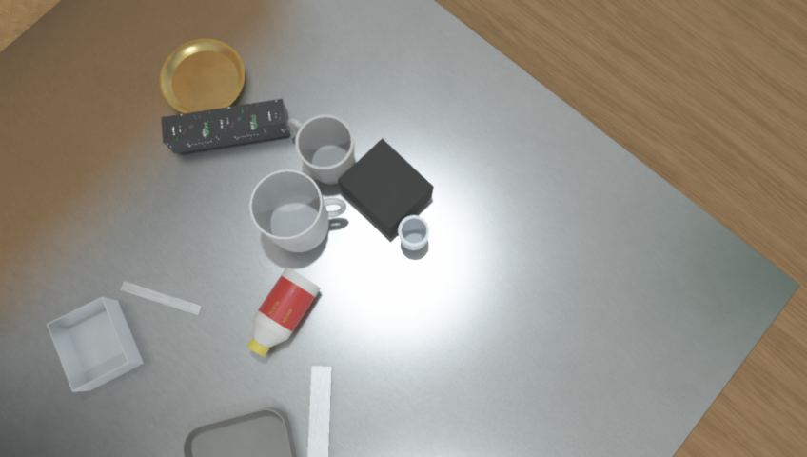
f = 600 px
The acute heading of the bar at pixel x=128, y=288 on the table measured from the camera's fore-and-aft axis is 72 deg.
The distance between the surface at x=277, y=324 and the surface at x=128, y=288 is 0.251 m.
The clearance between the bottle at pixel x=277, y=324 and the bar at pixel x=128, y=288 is 0.091 m.
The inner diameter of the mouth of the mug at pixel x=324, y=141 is 0.077 m.
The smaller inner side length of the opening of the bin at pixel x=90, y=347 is 0.081 m.
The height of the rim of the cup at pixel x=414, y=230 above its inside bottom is 0.055 m.
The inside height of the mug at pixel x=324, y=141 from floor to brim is 0.088 m.
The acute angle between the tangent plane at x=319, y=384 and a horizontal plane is 0 deg.
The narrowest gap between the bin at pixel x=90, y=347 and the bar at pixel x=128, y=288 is 0.016 m.
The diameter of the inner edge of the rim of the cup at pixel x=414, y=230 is 0.037 m.
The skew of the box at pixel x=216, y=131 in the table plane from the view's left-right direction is 9 deg.
